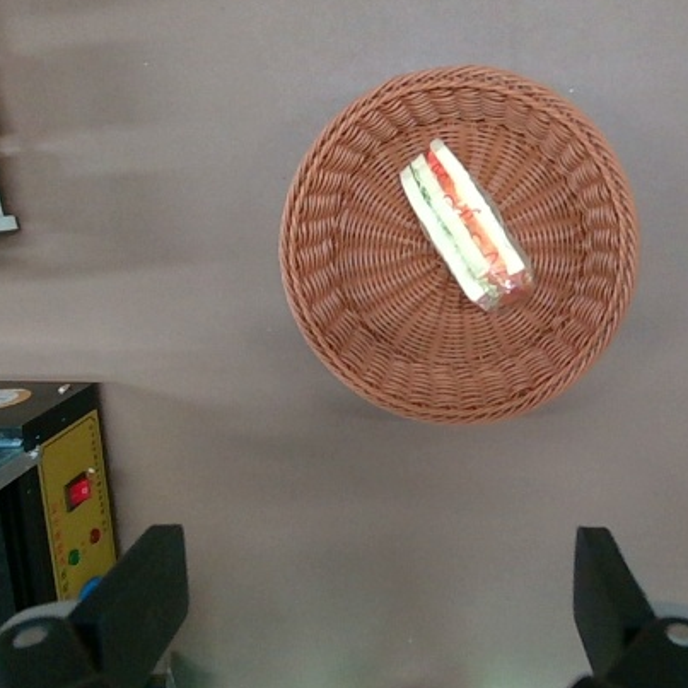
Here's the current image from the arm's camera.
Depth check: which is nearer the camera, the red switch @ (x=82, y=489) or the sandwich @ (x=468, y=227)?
the sandwich

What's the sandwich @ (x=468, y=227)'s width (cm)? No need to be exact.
5 cm

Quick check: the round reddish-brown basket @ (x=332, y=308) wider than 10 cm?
yep

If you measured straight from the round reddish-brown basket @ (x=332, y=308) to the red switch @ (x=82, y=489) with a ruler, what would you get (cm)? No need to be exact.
28 cm

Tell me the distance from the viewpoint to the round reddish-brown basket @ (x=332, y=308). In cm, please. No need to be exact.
59 cm

